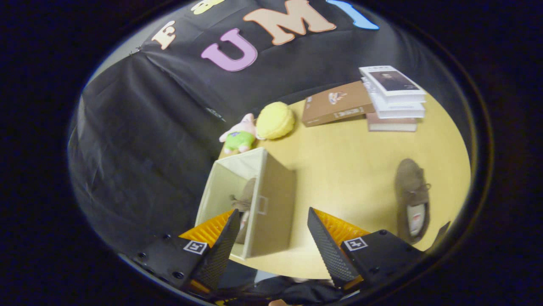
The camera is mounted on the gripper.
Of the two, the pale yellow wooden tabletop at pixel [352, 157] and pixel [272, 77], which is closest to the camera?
the pale yellow wooden tabletop at pixel [352, 157]
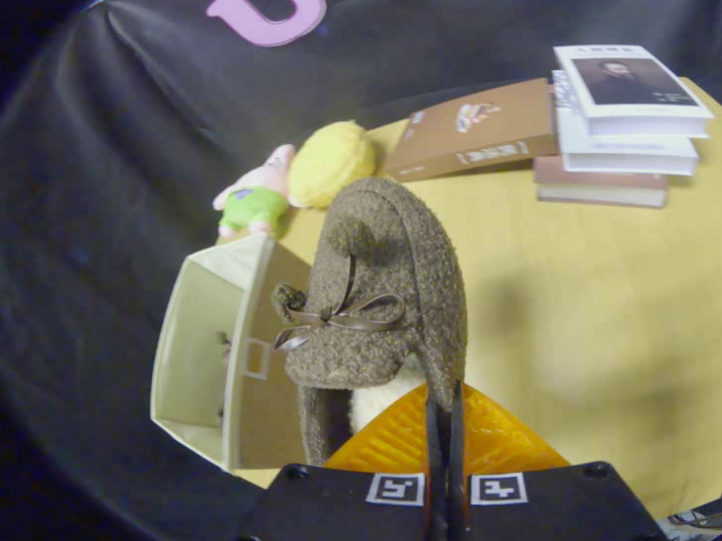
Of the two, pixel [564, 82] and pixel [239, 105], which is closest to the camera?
pixel [564, 82]
